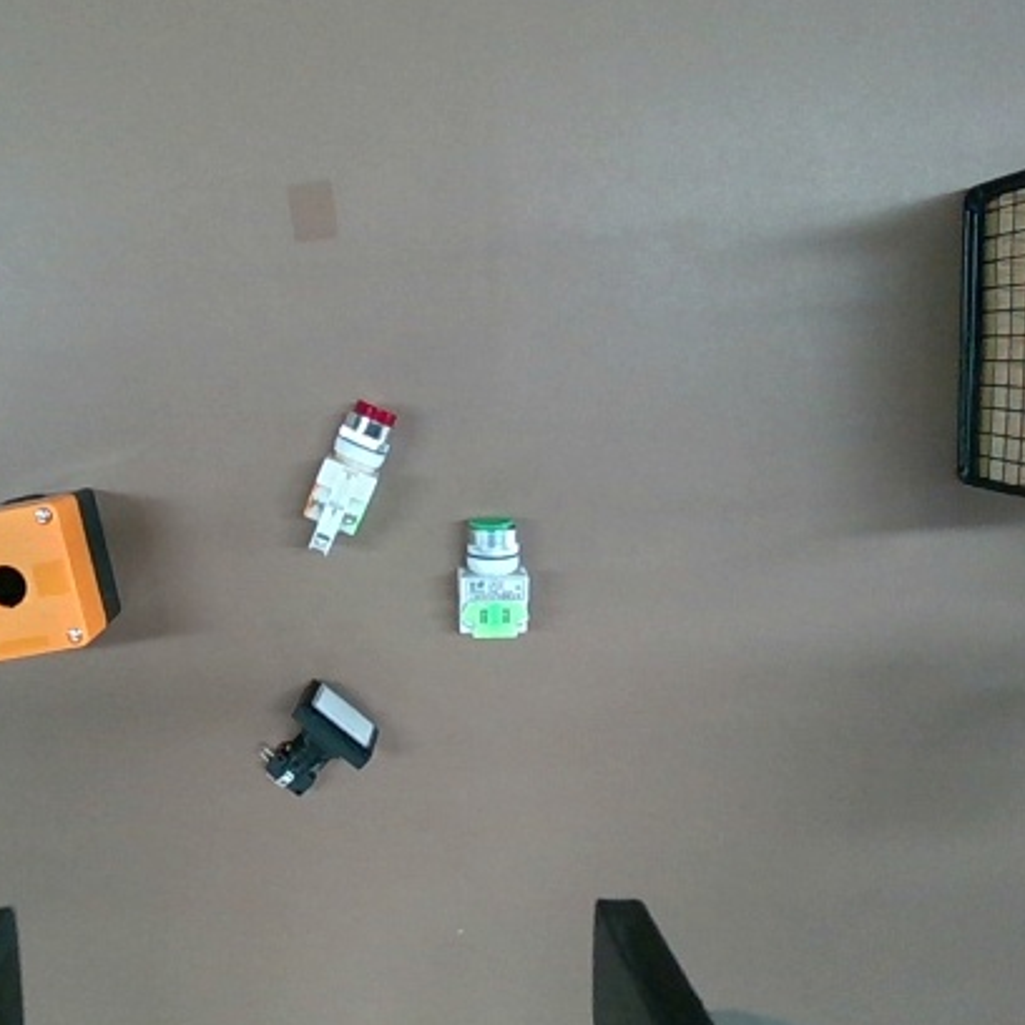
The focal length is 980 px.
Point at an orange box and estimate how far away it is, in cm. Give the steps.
Location: (23, 566)
Edges: (7, 506), (41, 655)
Apparent size = sqrt((41 - 7)**2 + (655 - 506)**2) = 153 px
Real size ~ 7.9 cm
Depth = focal length * real size / apparent size = 980 * 7.9 / 153 = 50.6 cm
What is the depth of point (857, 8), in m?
0.494
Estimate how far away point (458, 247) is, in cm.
52.3
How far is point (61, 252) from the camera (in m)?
0.528
